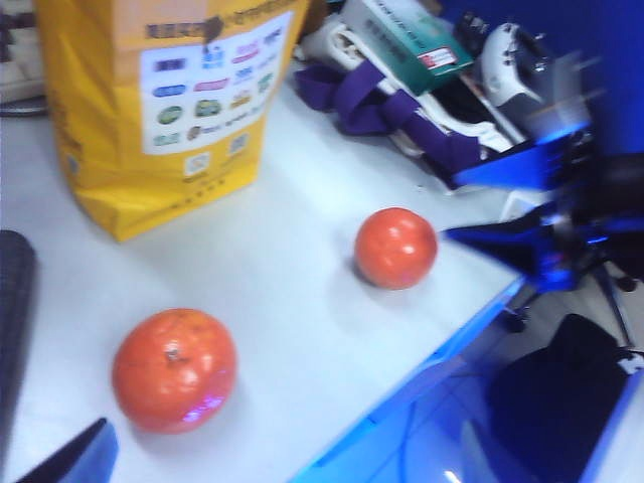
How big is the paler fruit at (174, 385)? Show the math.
True size ≈ 7.4 cm
Endpoints: (174, 309), (174, 433)
Apparent size = 433 - 309 = 124 px
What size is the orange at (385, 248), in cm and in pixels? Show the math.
True size ≈ 7.5 cm
Endpoints: (354, 248), (438, 248)
Apparent size = 438 - 354 = 84 px
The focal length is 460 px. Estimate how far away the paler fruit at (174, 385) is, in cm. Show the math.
Depth = focal length × true size / apparent size = 460 × 7.4 / 124 = 27.5 cm
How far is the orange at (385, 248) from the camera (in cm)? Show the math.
Depth = focal length × true size / apparent size = 460 × 7.5 / 84 = 41.1 cm
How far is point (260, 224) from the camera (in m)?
0.45
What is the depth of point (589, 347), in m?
1.11
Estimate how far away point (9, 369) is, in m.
0.29
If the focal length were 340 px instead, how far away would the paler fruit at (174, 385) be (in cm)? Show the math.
Depth = focal length × true size / apparent size = 340 × 7.4 / 124 = 20.3 cm
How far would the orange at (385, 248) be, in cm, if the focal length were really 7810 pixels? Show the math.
Depth = focal length × true size / apparent size = 7810 × 7.5 / 84 = 697.3 cm
